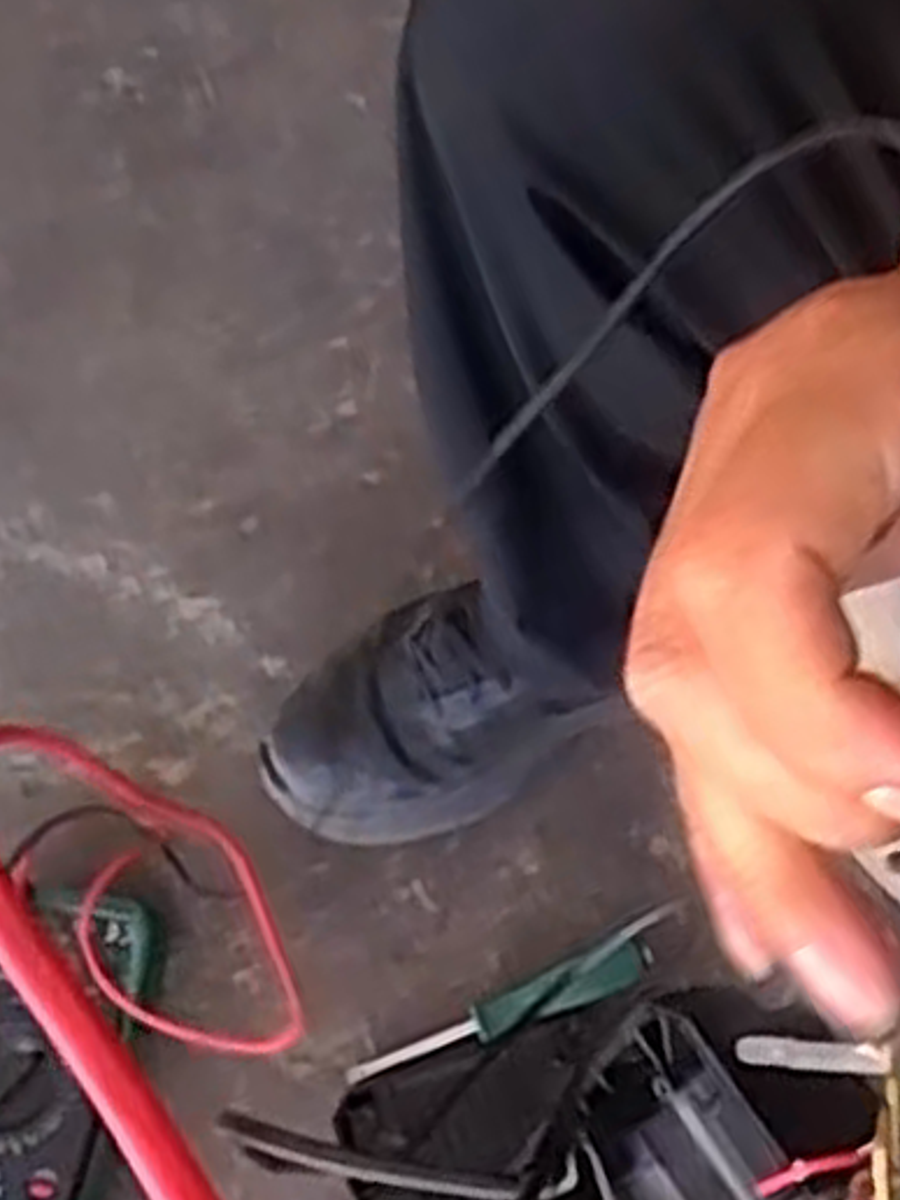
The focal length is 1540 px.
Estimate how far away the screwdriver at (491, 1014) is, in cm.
73.1
